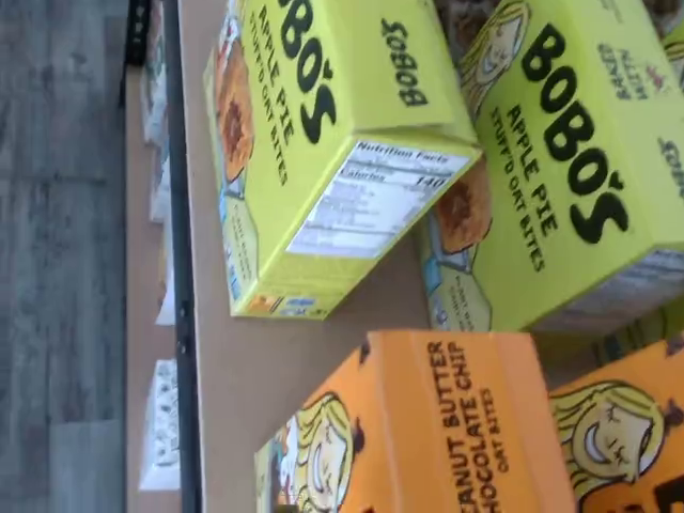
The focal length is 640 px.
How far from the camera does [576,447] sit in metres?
0.24

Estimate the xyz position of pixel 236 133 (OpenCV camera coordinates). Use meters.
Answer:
(-0.052, -0.062, 0.296)

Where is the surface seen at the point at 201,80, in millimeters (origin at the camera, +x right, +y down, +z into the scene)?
(-86, -108, 374)

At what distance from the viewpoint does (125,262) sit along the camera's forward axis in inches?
42.34

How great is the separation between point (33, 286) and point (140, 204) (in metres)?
0.21

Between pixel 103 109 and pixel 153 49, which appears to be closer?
pixel 153 49

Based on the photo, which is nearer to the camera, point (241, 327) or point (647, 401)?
point (647, 401)

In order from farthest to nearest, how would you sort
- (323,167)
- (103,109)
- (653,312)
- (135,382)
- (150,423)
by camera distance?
(103,109), (135,382), (150,423), (653,312), (323,167)

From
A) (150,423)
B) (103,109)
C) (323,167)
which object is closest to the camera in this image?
(323,167)

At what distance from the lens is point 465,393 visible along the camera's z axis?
159 mm

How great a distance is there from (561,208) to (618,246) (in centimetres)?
3.3

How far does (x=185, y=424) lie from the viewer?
32.3 centimetres

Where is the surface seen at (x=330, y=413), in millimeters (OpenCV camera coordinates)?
(-6, 42, 186)

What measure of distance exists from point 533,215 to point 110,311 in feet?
2.93

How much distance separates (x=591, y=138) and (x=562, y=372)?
0.426 feet

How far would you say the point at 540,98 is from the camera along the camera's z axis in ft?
0.89

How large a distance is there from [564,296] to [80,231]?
985 mm

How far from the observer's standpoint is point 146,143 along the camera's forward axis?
1.11 meters

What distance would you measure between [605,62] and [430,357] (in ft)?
0.51

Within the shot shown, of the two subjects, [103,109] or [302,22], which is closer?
[302,22]

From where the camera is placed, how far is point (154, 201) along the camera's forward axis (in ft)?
3.24

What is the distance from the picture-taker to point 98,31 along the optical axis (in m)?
1.30

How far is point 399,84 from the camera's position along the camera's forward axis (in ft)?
0.67
